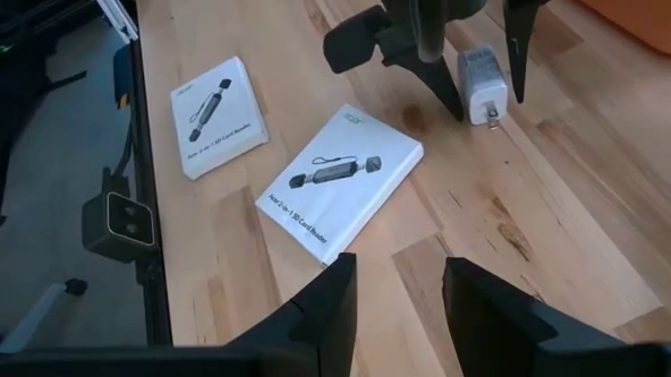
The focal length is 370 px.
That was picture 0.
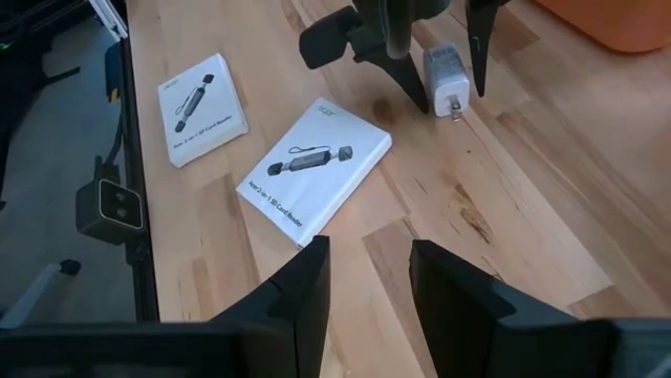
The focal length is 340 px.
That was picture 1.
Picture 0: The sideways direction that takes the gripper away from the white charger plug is left.
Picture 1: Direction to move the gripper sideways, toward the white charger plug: right.
